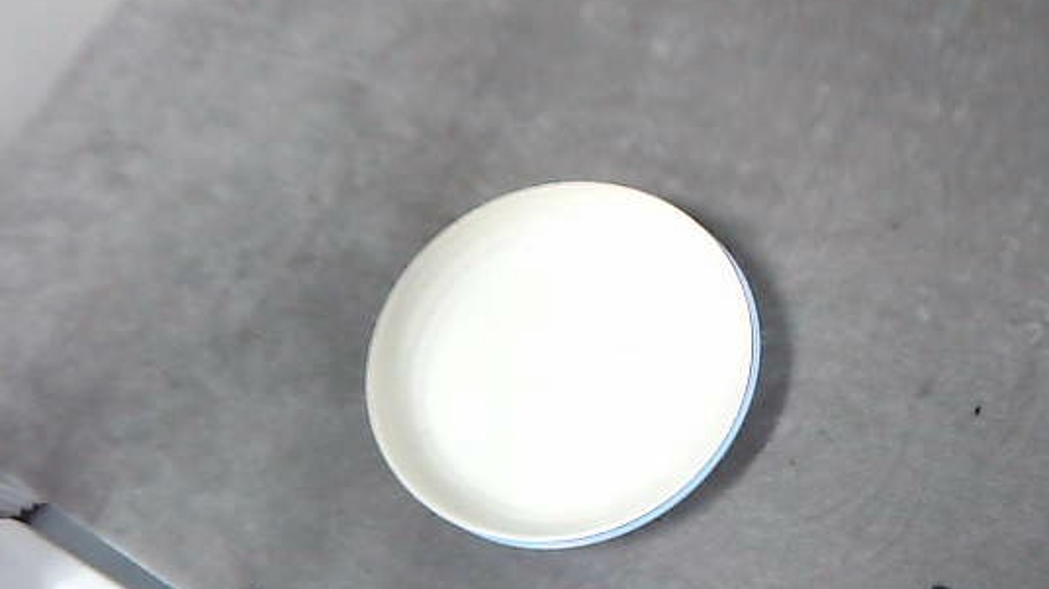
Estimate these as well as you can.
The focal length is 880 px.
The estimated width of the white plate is 19.8 cm.
